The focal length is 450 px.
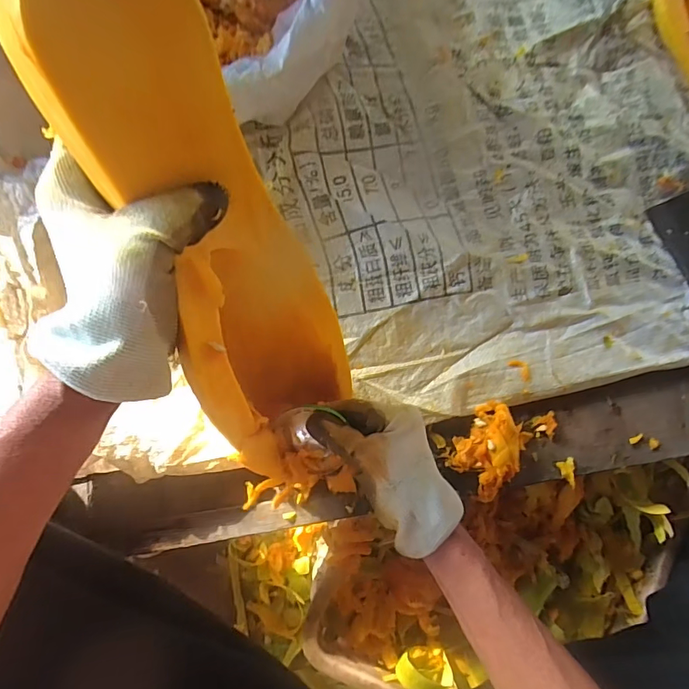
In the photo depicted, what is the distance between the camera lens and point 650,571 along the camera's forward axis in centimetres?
44.7

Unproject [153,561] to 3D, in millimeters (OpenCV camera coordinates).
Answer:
(-285, 336, 687)

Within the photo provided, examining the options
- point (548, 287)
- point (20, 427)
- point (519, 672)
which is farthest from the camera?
point (548, 287)

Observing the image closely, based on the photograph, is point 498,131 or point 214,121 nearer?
point 214,121

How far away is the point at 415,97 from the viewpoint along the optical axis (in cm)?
46.5

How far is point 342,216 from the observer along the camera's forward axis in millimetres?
450

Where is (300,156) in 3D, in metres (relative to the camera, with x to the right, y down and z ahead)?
(-0.037, -0.174, 0.451)

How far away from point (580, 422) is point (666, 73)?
1.260 feet

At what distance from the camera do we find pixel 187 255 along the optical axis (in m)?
0.25

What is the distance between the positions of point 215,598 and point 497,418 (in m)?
0.55

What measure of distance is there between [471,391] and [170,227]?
29.4 centimetres

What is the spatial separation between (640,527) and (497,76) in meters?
0.51

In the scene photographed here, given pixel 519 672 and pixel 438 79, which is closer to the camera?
pixel 519 672

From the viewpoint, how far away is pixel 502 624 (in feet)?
0.89

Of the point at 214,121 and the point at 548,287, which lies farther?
the point at 548,287

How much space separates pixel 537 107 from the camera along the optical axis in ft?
1.52

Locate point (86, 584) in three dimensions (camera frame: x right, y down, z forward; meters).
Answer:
(-0.162, 0.155, 0.289)

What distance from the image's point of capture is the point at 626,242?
0.45 m

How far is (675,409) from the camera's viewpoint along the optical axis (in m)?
0.42

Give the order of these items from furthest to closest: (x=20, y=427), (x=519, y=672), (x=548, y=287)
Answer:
(x=548, y=287)
(x=519, y=672)
(x=20, y=427)

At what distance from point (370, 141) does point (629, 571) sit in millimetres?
542

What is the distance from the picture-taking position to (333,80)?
0.46m

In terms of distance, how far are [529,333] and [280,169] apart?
28.6cm
